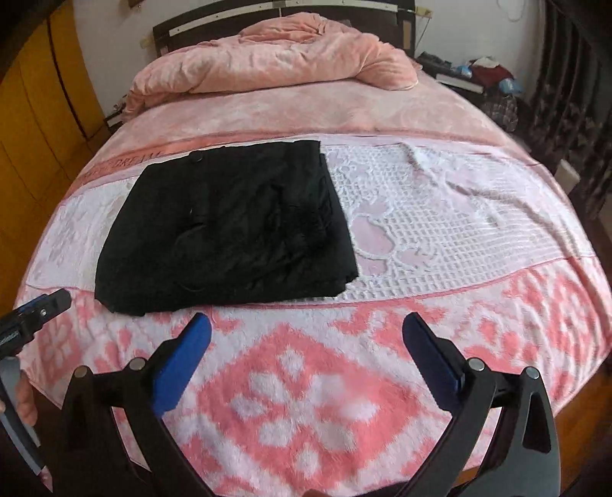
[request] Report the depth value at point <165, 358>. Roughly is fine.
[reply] 3 in.
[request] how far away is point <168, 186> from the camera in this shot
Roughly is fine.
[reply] 10 in.
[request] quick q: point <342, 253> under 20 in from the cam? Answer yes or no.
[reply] Yes.
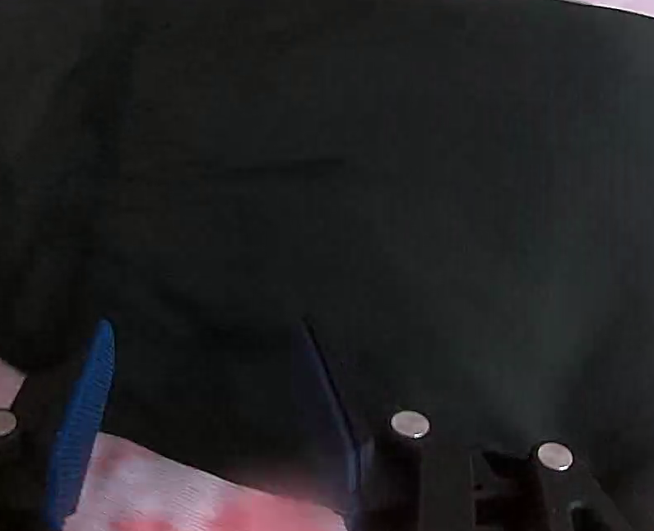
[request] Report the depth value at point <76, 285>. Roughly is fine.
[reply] 9 in.
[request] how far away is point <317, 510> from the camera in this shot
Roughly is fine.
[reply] 8 in.
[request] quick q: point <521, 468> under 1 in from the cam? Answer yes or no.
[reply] No.
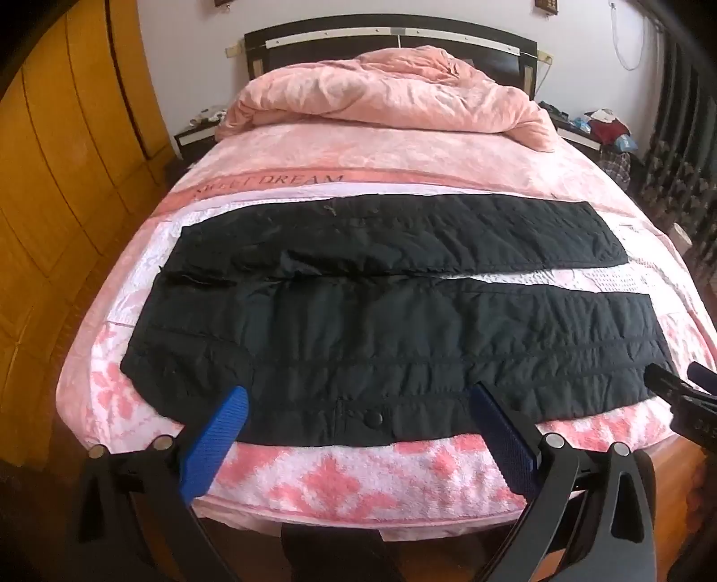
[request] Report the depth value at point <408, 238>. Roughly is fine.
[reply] 16 in.
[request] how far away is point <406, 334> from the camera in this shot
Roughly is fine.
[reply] 13 in.
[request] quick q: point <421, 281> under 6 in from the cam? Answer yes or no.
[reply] No.
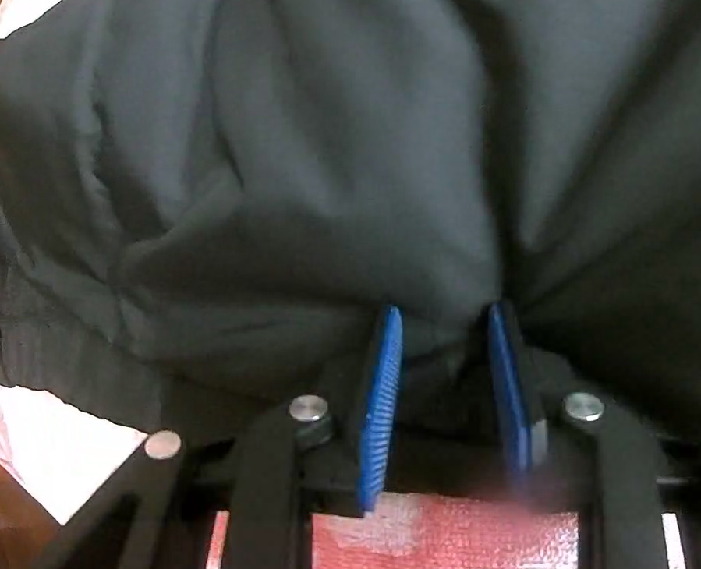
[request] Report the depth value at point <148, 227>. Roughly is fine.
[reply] 6 in.
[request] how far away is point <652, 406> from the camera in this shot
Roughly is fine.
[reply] 4 in.
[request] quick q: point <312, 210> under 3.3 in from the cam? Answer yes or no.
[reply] No.
